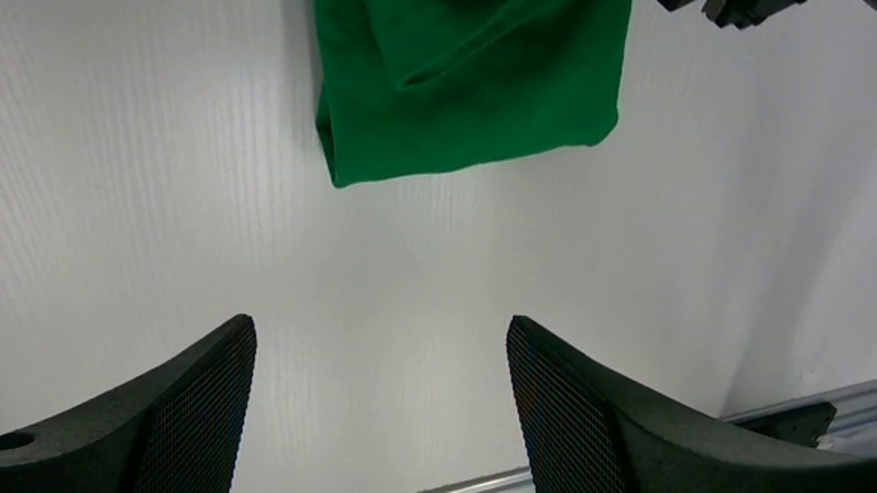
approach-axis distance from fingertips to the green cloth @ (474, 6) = 0.133 m
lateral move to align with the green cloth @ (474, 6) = 0.035 m to the right
